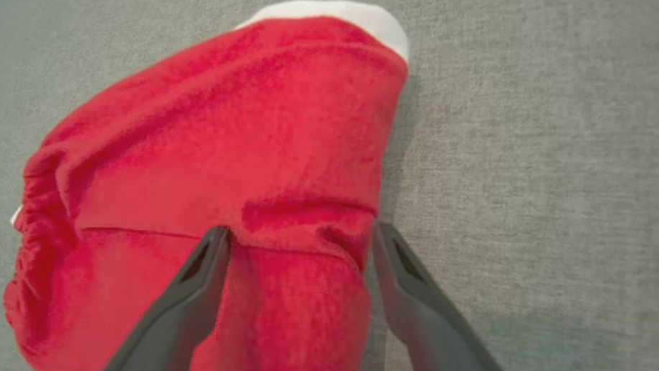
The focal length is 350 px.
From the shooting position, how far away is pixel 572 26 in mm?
138

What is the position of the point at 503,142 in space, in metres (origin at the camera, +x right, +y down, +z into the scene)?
(0.060, -0.014, 0.131)

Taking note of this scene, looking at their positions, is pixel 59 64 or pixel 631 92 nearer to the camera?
pixel 631 92

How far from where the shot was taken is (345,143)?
10.9cm

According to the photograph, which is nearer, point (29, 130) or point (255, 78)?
point (255, 78)

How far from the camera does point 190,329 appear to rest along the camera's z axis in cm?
7.3

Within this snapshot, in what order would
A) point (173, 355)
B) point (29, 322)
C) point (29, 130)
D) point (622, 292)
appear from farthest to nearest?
1. point (29, 130)
2. point (29, 322)
3. point (622, 292)
4. point (173, 355)

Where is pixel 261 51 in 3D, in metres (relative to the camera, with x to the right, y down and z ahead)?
(-0.023, -0.045, 0.121)

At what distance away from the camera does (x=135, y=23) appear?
0.752 feet

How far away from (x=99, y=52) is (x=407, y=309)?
26.4cm

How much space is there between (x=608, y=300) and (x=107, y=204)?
7.08 inches

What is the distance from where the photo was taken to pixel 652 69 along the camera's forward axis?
12.6 cm

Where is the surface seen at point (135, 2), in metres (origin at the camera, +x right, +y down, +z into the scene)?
(-0.137, -0.130, 0.240)

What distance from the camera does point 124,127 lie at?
13.6 cm

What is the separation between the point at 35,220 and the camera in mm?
153

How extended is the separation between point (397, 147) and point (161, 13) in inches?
7.28

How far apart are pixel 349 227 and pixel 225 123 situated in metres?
0.058

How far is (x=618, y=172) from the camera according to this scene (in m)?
0.118

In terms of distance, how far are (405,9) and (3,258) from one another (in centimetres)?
27.7

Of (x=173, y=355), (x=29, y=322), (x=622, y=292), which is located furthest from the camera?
(x=29, y=322)

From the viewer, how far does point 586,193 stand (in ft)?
0.390

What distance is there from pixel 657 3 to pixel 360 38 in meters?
0.104

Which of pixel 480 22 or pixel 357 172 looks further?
pixel 480 22
